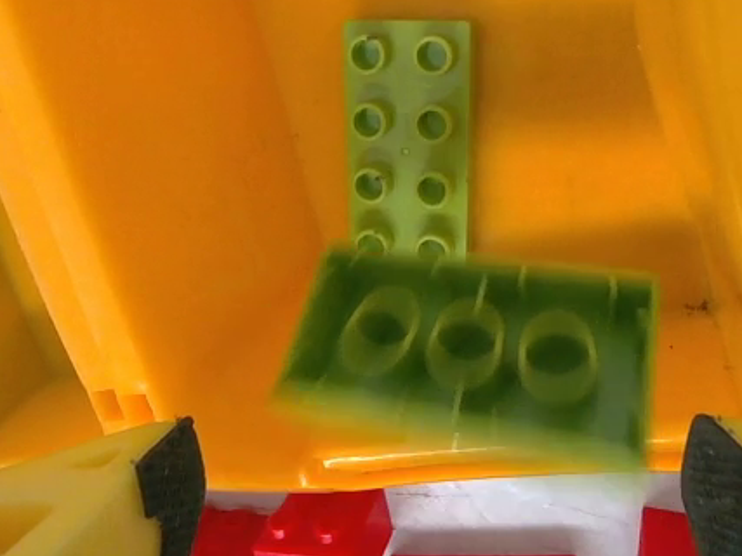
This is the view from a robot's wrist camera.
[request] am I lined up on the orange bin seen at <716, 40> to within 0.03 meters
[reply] Nope
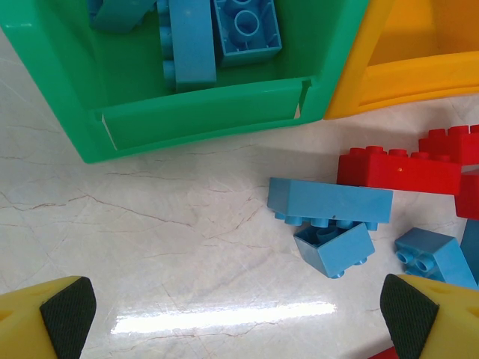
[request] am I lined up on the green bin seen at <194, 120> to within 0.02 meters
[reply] Nope
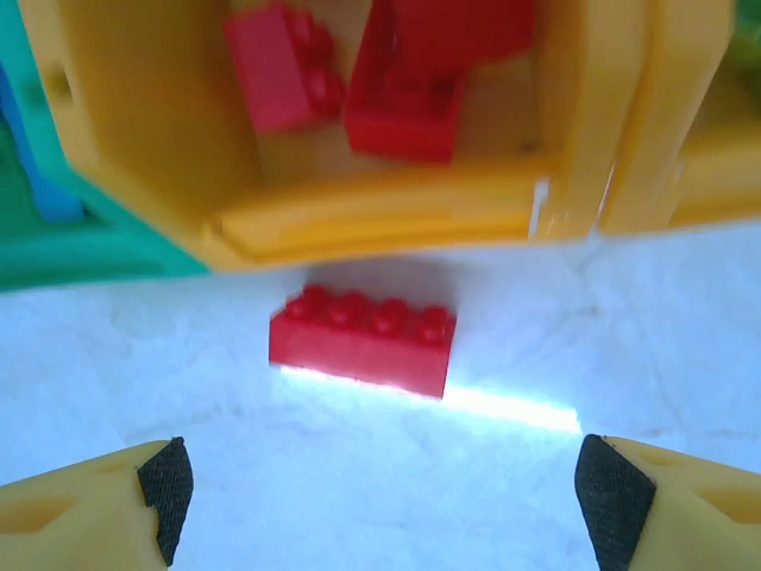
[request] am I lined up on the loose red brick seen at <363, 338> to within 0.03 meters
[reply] Yep
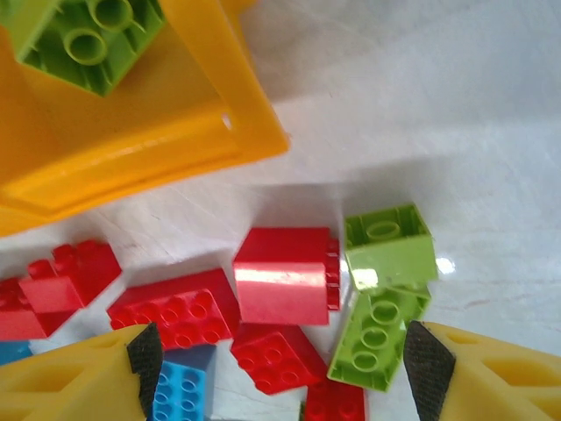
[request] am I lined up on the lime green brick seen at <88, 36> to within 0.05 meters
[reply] Nope
